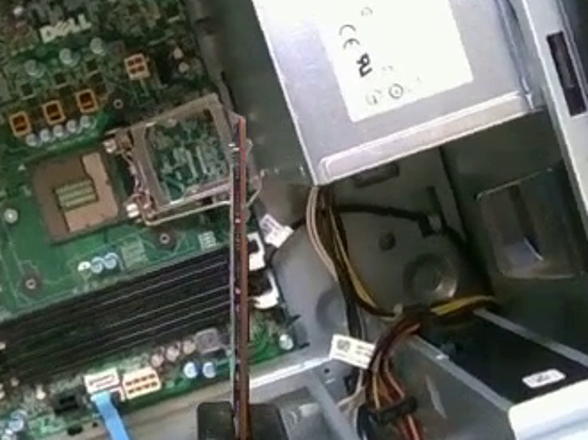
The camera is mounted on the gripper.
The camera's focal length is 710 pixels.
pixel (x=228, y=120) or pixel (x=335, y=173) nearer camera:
pixel (x=335, y=173)
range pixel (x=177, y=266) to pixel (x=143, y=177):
5 centimeters
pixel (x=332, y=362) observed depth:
39 centimeters
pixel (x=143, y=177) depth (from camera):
36 centimeters
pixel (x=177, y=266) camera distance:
36 centimeters
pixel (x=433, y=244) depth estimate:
40 centimeters
